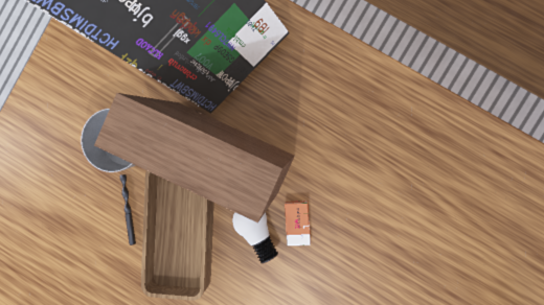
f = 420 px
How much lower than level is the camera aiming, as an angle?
82 degrees.
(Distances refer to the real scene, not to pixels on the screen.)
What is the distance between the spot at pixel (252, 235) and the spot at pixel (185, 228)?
4 inches.
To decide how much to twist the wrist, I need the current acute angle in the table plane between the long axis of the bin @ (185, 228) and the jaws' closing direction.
88 degrees.
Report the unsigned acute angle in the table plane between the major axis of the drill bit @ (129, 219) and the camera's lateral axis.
82 degrees.
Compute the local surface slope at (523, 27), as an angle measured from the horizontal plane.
90 degrees.
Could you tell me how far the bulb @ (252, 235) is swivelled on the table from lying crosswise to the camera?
62 degrees.
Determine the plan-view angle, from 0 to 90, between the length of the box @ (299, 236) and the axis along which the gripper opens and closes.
86 degrees.
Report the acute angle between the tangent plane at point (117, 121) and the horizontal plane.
0 degrees.
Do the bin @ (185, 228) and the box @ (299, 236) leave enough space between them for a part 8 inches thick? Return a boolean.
False
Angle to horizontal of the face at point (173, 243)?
0 degrees.
